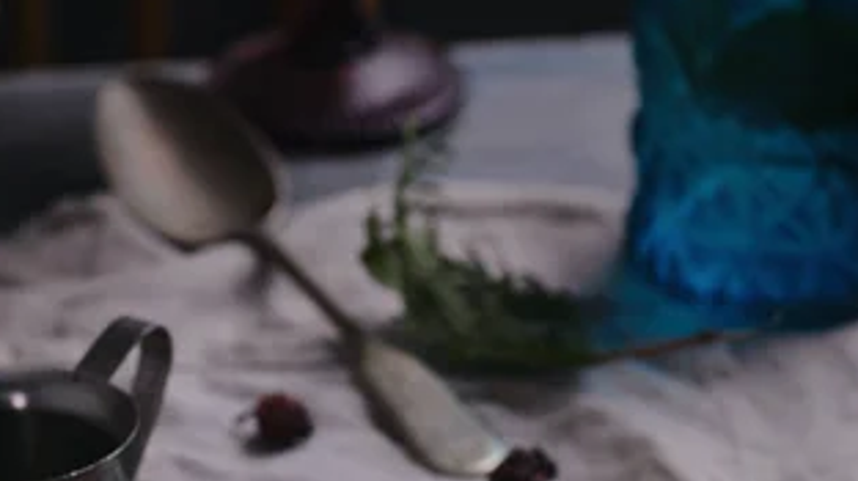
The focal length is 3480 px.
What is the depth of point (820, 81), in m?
1.074
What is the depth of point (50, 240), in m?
1.192
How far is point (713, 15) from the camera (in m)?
1.077
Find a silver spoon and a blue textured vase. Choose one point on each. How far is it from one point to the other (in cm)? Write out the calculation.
Silver spoon: at (235, 204), depth: about 117.4 cm
Blue textured vase: at (782, 78), depth: about 107.4 cm
Difference in the image plane: about 17.7 cm
Depth difference = 117.4 - 107.4 = 10.0 cm
Distance = sqrt(difference in the image plane^2 + depth difference^2) = sqrt(17.7^2 + 10.0^2) = 20.3 cm
